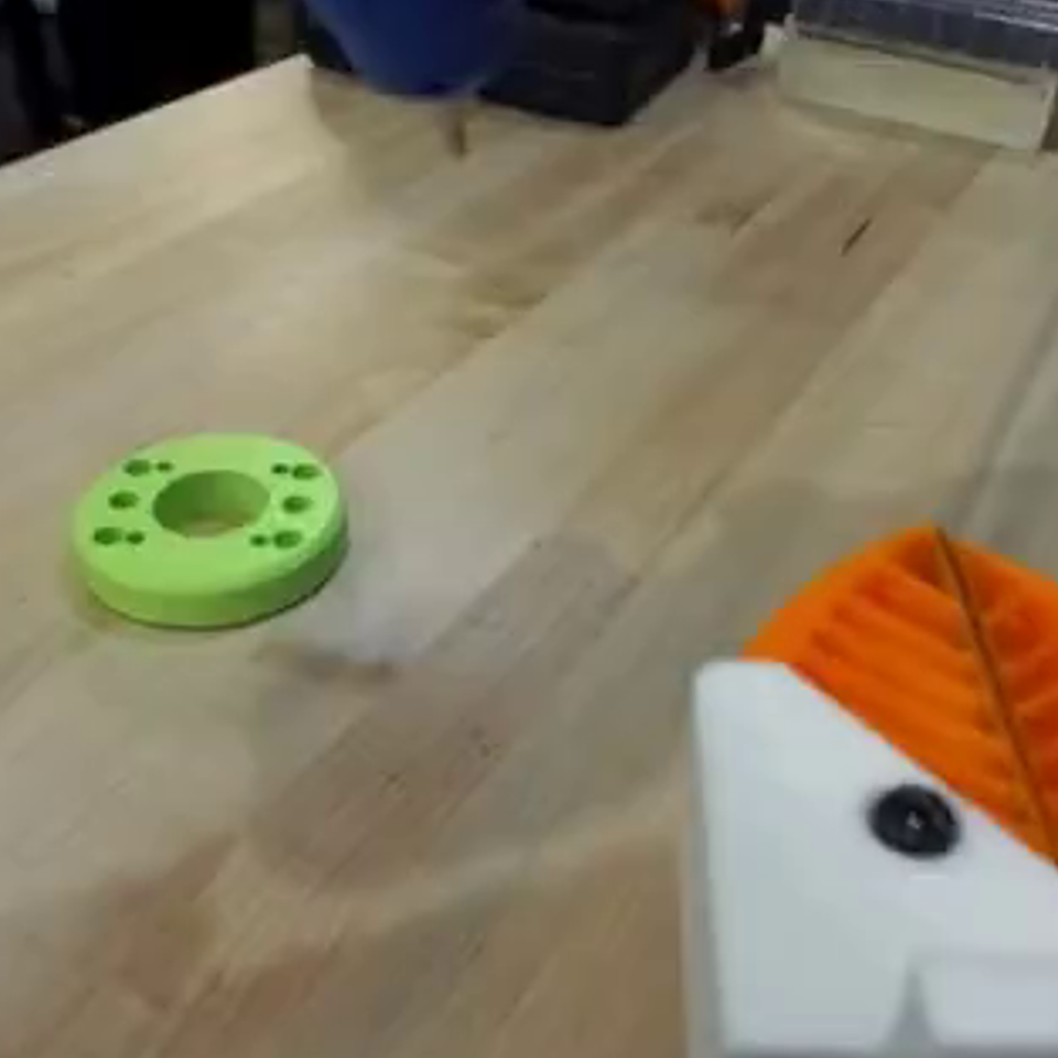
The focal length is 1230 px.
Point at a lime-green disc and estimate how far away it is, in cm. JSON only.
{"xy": [211, 525], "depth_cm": 44.1}
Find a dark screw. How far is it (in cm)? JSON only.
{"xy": [907, 819], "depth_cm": 11.3}
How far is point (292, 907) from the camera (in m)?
0.33
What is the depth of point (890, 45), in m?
0.81
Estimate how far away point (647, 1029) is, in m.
0.30
